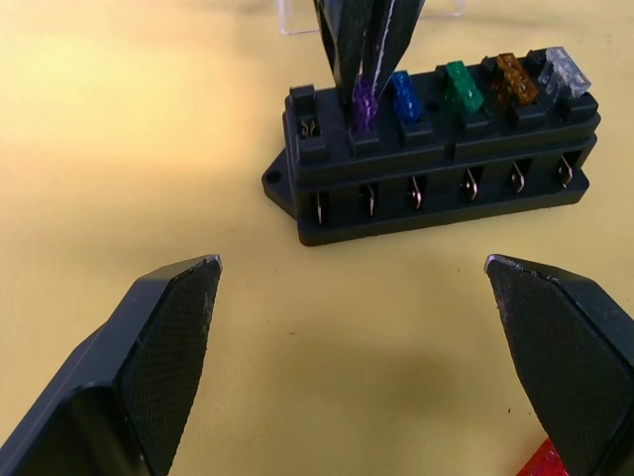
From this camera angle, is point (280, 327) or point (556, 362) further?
point (280, 327)

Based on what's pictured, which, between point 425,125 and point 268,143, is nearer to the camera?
point 425,125

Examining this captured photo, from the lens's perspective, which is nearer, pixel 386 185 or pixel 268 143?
pixel 386 185

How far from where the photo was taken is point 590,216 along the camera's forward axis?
136 mm

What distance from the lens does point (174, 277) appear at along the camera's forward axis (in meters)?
0.077

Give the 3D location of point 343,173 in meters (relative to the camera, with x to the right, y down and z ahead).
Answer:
(0.008, -0.019, 0.122)

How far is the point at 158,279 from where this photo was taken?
7.6cm

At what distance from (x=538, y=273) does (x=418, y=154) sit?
5.3 cm

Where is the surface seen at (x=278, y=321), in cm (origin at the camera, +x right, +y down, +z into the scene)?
(-1.2, 2.6, 12.4)

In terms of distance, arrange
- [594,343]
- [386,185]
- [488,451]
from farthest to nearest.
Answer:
[386,185] > [488,451] > [594,343]

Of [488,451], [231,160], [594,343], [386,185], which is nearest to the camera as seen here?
[594,343]

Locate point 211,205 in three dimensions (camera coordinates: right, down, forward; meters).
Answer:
(-0.041, -0.012, 0.153)

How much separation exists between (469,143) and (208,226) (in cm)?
9.4

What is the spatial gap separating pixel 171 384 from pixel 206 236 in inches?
3.17

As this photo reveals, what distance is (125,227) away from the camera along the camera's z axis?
15.1 cm

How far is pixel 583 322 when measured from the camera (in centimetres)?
6.6

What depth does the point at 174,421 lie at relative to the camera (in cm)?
7.2

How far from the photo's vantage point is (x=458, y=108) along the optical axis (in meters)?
0.124

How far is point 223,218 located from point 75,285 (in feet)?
0.183

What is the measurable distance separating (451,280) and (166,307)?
0.290ft

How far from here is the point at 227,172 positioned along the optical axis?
0.528ft

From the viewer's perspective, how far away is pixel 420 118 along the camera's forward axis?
12.2 centimetres
